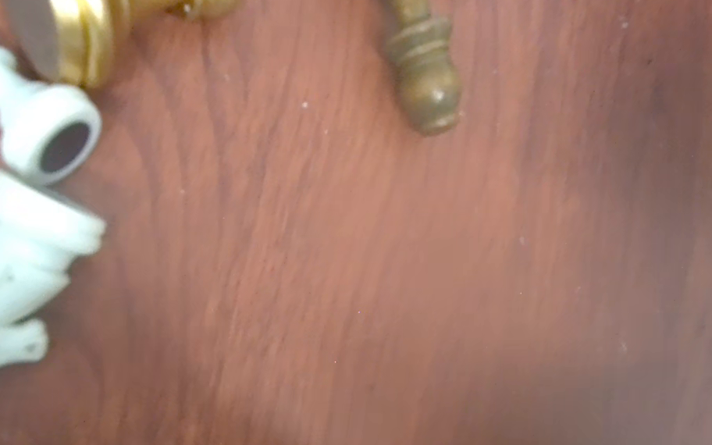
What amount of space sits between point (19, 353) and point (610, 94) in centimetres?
15.4

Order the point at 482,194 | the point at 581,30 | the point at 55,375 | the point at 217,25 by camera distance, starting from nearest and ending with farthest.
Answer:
the point at 55,375, the point at 217,25, the point at 482,194, the point at 581,30

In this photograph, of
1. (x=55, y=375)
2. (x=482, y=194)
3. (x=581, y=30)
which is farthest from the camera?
(x=581, y=30)

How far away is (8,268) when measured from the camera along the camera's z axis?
0.236 feet

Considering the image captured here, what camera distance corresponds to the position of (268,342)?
0.100 m

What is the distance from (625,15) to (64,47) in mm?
149

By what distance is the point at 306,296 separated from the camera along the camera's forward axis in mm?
105

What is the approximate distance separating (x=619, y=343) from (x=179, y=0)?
0.431ft

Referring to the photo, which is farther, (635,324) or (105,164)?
(635,324)

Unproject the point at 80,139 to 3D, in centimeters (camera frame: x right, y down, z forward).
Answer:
(-4.5, -1.2, 8.4)

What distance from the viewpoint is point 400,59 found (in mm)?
114

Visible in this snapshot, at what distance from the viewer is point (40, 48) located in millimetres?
77

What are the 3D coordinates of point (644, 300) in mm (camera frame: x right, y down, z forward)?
(80, 21, 150)

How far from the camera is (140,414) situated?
8.7 cm

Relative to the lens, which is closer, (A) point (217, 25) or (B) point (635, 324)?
(A) point (217, 25)

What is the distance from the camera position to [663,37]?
168mm

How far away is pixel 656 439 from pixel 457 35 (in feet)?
0.376

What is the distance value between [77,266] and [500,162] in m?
0.097

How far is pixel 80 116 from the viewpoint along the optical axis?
8.0cm

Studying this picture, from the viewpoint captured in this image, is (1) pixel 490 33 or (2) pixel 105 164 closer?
(2) pixel 105 164

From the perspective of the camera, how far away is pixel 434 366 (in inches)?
4.58

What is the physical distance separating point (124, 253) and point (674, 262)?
149mm

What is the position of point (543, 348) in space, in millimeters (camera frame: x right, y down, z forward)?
(46, 30, 132)
